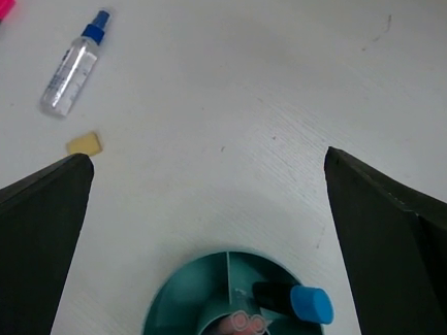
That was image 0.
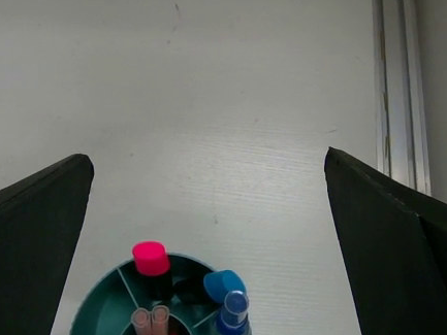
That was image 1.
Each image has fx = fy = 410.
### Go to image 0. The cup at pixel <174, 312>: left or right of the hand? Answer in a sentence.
The cup at pixel <174, 312> is positioned to the gripper's left.

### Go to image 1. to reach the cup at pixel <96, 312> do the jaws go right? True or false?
false

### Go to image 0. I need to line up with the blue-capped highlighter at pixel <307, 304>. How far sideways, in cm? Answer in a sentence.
In the left-right direction, the blue-capped highlighter at pixel <307, 304> is displaced from the claw by 7.0 cm right.

